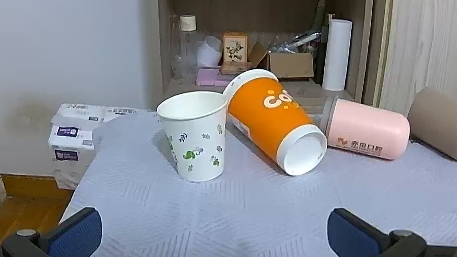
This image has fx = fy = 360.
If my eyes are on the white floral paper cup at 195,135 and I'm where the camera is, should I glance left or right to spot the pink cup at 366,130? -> Right
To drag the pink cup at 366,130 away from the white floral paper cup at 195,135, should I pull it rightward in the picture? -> Yes
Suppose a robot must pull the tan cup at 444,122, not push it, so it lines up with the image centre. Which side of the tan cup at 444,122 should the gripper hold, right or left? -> Left
